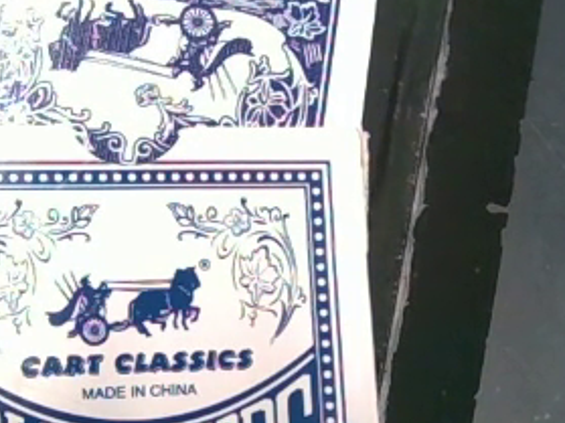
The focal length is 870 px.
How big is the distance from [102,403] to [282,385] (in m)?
0.02

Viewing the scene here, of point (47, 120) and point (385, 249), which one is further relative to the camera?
point (385, 249)

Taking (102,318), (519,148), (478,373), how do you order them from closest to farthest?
(102,318), (478,373), (519,148)

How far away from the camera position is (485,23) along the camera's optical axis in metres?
0.48

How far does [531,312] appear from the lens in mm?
448

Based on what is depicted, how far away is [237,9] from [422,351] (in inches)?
12.80

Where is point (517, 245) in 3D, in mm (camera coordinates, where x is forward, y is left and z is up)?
(455, -118, -19)

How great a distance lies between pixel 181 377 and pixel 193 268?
0.01 metres

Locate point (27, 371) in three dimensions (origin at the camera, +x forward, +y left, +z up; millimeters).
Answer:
(106, 32, -20)

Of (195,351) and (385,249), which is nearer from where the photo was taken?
(195,351)

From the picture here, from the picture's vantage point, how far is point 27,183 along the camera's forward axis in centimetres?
11.2

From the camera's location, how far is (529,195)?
46.3 cm

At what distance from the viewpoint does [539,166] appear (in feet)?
1.54

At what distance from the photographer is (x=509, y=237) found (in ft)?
1.49

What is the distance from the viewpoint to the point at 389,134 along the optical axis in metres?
0.45

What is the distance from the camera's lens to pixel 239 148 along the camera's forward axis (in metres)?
0.12

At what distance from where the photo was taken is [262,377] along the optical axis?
0.11m

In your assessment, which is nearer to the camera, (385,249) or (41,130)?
(41,130)

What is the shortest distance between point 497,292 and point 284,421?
35.1 cm

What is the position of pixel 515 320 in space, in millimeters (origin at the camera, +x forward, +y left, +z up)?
(445, -116, -56)

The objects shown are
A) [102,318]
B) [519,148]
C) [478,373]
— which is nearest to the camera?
[102,318]

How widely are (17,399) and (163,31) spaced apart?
54 millimetres

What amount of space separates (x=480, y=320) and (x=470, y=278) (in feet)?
0.07
